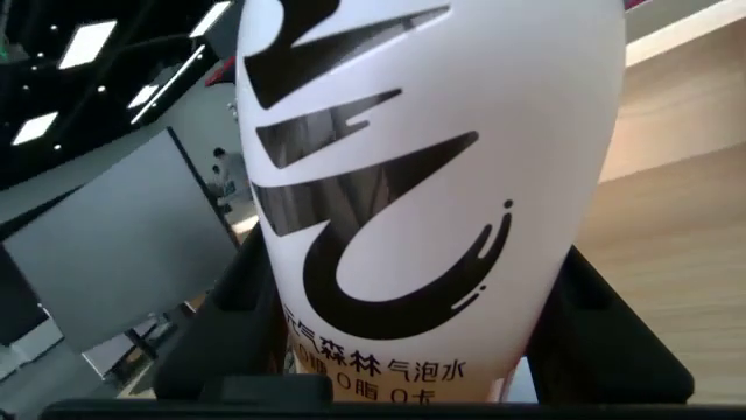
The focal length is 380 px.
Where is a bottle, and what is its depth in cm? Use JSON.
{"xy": [421, 200], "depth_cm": 6.0}
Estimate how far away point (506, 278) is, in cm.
6.8
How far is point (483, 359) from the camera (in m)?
0.077
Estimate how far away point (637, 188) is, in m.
0.453
